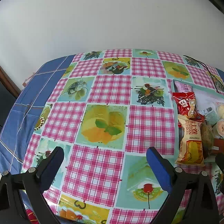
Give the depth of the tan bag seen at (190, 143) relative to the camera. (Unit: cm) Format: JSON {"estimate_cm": 13.5}
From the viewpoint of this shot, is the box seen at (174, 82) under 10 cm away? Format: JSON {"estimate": false}
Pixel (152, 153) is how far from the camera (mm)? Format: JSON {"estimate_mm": 92}
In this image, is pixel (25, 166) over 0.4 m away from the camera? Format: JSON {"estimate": false}
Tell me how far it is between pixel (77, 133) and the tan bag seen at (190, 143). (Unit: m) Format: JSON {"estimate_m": 0.245}
